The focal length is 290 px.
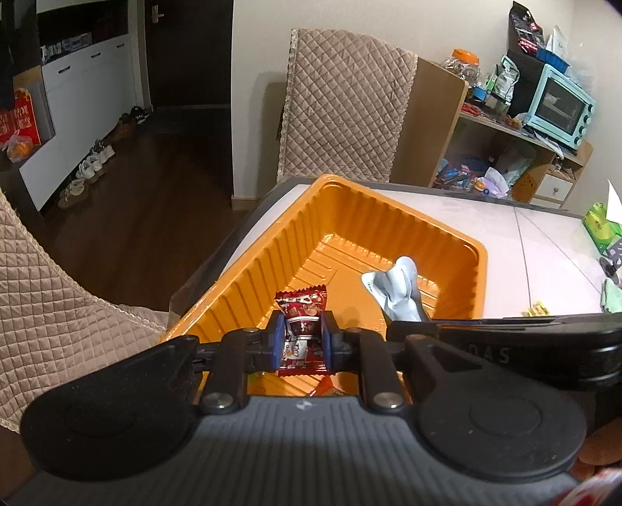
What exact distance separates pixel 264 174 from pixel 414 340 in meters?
1.368

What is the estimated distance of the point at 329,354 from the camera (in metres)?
0.102

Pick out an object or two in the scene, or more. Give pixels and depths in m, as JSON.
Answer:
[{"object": "red snack packet", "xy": [301, 330], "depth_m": 0.147}, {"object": "quilted chair", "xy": [345, 104], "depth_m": 0.902}, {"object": "orange tray", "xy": [389, 221], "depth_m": 0.322}]

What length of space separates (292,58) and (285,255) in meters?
0.782

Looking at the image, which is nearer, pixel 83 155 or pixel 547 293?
pixel 547 293

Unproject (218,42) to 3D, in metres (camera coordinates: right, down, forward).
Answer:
(-0.738, -1.765, 1.978)

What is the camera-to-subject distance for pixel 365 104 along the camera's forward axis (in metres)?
0.902

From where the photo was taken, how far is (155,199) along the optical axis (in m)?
1.505

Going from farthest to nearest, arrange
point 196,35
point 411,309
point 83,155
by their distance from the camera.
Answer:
1. point 196,35
2. point 83,155
3. point 411,309

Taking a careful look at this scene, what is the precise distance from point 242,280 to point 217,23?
261.2 centimetres

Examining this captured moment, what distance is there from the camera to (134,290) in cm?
109.9

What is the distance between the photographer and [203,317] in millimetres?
199

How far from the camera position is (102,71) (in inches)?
60.06

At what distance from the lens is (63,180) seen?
140.7 centimetres

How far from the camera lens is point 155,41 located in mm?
1929

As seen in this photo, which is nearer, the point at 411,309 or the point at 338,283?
the point at 411,309

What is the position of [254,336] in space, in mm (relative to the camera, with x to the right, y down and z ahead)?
(-18, 34, 104)

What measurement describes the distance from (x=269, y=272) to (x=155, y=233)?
1.285 metres
